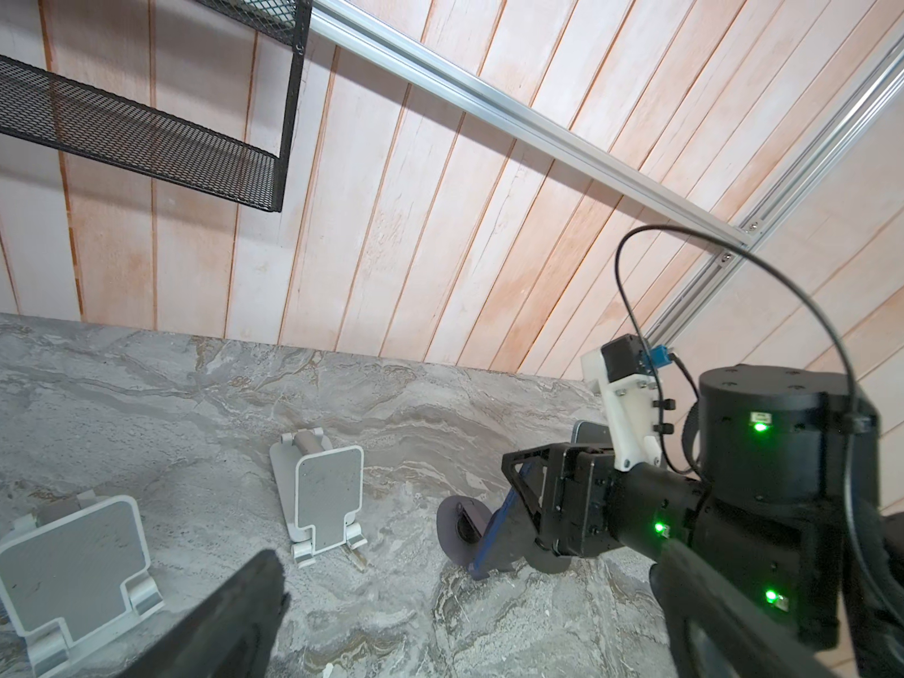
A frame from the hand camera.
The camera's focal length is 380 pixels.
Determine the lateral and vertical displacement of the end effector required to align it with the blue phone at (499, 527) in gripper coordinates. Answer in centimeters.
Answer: Shift 3.2 cm to the right and 22.3 cm down.
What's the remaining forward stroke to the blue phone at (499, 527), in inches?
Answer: 7.8 in more.
